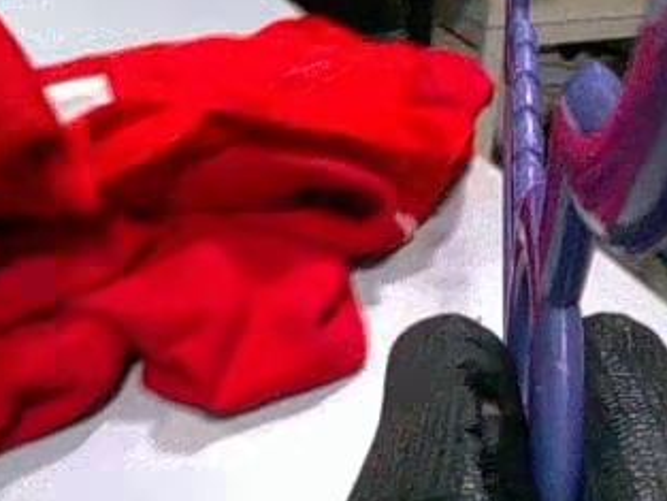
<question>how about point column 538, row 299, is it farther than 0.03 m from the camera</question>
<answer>yes</answer>
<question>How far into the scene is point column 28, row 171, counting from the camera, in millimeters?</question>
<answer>~301 mm</answer>
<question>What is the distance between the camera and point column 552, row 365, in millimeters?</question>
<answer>~72 mm</answer>
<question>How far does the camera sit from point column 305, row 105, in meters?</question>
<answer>~0.407 m</answer>
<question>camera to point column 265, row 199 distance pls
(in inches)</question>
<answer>~14.3 in</answer>
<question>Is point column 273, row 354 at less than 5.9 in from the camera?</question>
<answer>no</answer>
